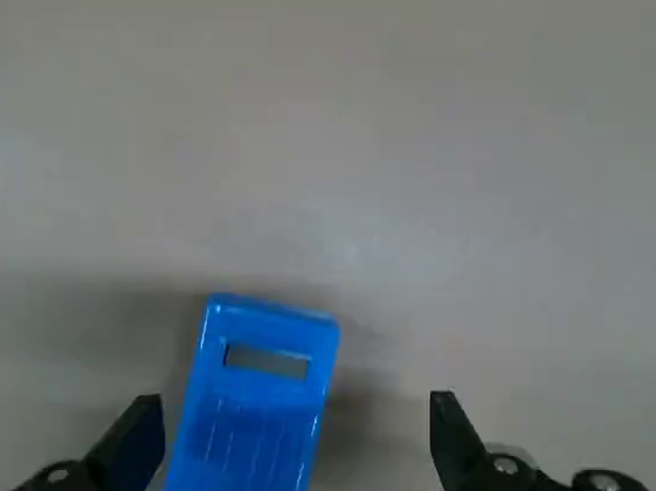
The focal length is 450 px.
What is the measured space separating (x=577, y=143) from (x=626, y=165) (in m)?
0.03

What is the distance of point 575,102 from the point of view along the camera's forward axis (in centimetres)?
21.0

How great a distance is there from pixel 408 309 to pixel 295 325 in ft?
0.19

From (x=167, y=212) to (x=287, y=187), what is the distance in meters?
0.05

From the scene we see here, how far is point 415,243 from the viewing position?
20.1 centimetres

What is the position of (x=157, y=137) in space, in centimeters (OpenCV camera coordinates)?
(-7.4, -4.7, 19.6)

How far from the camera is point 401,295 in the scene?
0.20 metres

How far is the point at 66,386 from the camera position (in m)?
0.19

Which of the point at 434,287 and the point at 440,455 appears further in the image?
the point at 434,287

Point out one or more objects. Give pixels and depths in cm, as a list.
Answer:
- eraser [251,417]: 16.1 cm

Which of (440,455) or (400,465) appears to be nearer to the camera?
(440,455)

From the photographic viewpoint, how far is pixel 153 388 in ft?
0.62

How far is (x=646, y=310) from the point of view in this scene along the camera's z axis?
20.7 cm

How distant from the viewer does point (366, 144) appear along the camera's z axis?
0.20 metres

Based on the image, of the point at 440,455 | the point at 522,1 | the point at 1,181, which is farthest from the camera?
the point at 522,1

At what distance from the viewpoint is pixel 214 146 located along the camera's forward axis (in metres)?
0.20

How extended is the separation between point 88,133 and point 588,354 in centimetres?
24.2

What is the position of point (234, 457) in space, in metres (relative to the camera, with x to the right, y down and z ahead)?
(-0.033, 0.075, 0.160)
